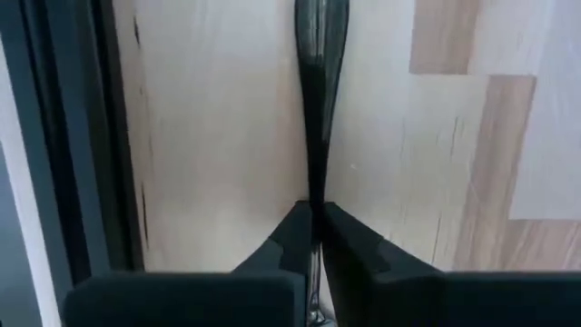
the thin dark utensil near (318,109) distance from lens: 8.5 centimeters
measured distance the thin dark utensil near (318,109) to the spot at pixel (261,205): 3.5 centimeters
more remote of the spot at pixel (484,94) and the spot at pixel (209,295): the spot at pixel (484,94)
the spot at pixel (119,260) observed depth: 10.0 centimeters
